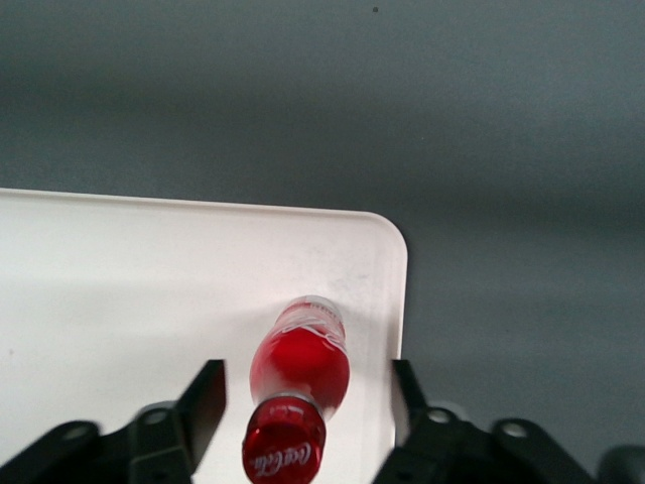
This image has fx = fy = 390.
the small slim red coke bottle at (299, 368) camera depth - 17.9cm
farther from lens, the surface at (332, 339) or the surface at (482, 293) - the surface at (482, 293)
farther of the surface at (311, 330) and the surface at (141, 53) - the surface at (141, 53)
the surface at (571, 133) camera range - 31.2cm
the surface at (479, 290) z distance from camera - 31.0cm
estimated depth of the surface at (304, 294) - 30.6cm
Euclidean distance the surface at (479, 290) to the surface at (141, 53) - 32.9cm
